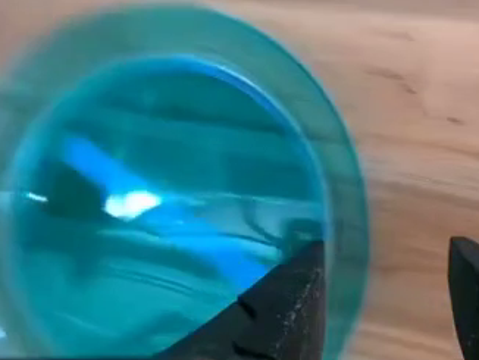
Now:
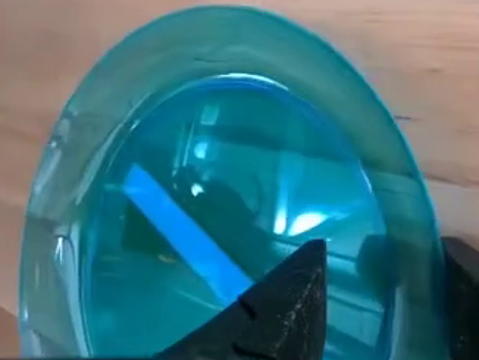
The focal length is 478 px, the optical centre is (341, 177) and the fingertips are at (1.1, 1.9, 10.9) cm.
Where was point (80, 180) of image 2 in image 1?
[6, 157]
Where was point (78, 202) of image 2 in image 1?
[5, 179]
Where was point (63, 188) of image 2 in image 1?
out of view
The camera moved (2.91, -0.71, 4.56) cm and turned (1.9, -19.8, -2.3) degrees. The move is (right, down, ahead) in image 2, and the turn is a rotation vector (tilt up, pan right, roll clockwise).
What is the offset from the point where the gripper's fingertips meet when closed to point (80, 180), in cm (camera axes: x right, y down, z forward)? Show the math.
Same point in image 1: (6, 157)
Lens distortion: small
Without the rotation = (6, 157) rotated by (-1.9, 19.8, 2.3) degrees = (212, 166)
Shift in x = 212 - 80 = 132 px
Pixels from centre = 212 - 341 = -129 px
Depth = (focal length * move right - pixels from centre * move ahead) / shift = (478 * 2.91 - (-129) * 4.56) / 132 = (1390.98 - (-588.24)) / 132 = 1979.22 / 132 = 15.0 cm
Right of the camera = (x - centre x) * depth / focal length = (80 - 341) * 15.0 / 478 = -8.2 cm
Down from the camera = (y - centre y) * depth / focal length = (180 - 177) * 15.0 / 478 = 0.1 cm
Offset = (right, down, depth) - fingertips = (-8.2, 0.1, 15.0) - (1.1, 1.9, 10.9) = (-9.3, -1.8, 4.1) cm
Between the fingers? no
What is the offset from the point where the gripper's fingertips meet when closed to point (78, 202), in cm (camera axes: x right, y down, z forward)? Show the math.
Same point in image 1: (5, 179)
Lens distortion: small
Without the rotation = (5, 179) rotated by (-1.9, 19.8, 2.3) degrees = (210, 185)
Shift in x = 210 - 78 = 132 px
Pixels from centre = 210 - 341 = -131 px
Depth = (focal length * move right - pixels from centre * move ahead) / shift = (478 * 2.91 - (-131) * 4.56) / 132 = (1390.98 - (-597.36)) / 132 = 1988.34 / 132 = 15.1 cm
Right of the camera = (x - centre x) * depth / focal length = (78 - 341) * 15.1 / 478 = -8.3 cm
Down from the camera = (y - centre y) * depth / focal length = (202 - 177) * 15.1 / 478 = 0.8 cm
Offset = (right, down, depth) - fingertips = (-8.3, 0.8, 15.1) - (1.1, 1.9, 10.9) = (-9.4, -1.1, 4.2) cm
Between the fingers? no
